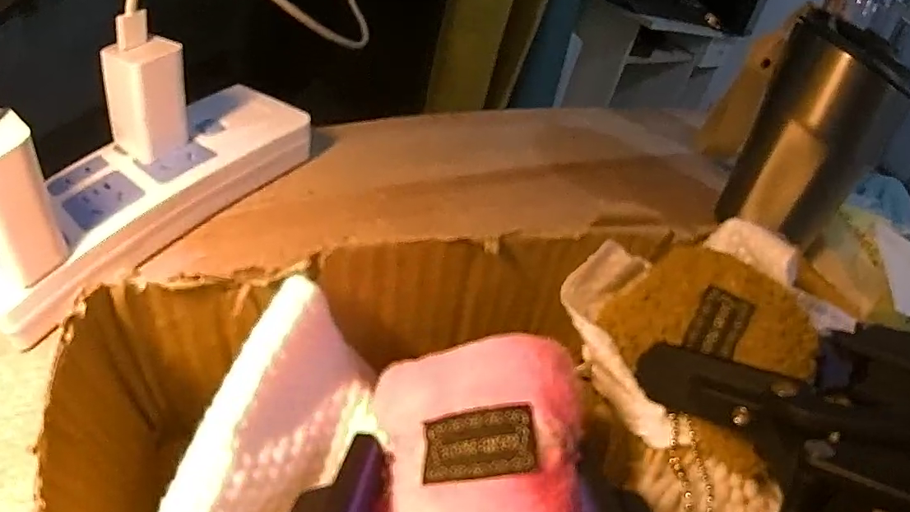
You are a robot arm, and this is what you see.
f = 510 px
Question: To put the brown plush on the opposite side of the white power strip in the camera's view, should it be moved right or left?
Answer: left

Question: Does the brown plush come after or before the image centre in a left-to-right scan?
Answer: after

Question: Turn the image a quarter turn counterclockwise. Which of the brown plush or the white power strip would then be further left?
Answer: the white power strip

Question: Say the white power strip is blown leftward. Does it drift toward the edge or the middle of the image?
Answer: the edge

